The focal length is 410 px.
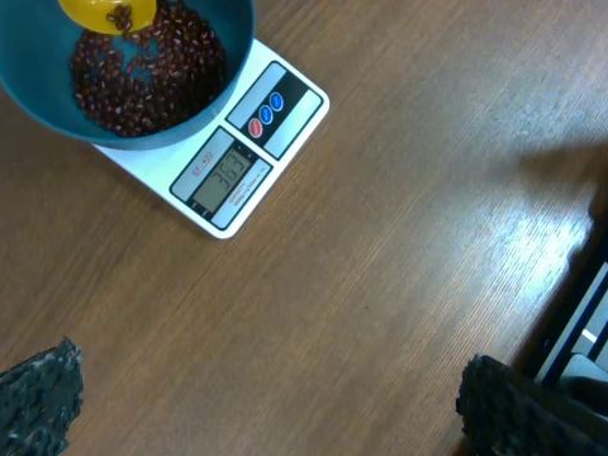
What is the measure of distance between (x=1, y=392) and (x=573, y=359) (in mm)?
382

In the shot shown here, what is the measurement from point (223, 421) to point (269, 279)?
0.116 metres

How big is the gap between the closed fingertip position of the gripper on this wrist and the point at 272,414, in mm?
254

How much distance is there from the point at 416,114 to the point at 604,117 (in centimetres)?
17.9

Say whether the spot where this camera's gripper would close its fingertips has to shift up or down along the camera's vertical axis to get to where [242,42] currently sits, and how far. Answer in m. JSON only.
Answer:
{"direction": "up", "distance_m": 0.167}

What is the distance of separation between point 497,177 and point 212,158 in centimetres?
24.8

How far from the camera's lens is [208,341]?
12.75 inches

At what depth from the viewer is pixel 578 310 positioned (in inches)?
13.66

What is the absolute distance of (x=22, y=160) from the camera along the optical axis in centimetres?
32.8

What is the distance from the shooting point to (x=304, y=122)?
1.129ft

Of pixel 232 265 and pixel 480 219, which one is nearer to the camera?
pixel 232 265

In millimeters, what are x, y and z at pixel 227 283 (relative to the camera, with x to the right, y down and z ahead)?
(-63, 45, 332)

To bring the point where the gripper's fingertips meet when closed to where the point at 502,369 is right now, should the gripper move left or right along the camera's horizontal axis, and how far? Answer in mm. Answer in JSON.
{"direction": "right", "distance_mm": 48}

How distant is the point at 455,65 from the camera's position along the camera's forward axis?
385mm

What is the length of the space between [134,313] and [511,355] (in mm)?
311

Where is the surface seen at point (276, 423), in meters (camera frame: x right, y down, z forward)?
(-0.022, 0.154, 0.321)

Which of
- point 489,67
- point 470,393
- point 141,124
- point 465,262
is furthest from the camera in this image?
point 489,67

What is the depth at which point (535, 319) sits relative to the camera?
0.358m

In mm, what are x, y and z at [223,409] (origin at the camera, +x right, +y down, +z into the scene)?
(-63, 142, 318)

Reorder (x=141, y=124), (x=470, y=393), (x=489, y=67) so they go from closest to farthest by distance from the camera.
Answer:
(x=470, y=393) → (x=141, y=124) → (x=489, y=67)

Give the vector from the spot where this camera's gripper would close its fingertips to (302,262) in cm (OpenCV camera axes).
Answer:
(0.5, -0.5, 24.7)

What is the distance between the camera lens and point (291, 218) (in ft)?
1.137

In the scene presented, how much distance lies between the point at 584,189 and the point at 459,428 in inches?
9.34

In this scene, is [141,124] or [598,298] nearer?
[141,124]

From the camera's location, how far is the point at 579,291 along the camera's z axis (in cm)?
35.5

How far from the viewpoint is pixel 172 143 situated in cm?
30.3

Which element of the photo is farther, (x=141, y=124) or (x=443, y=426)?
(x=443, y=426)
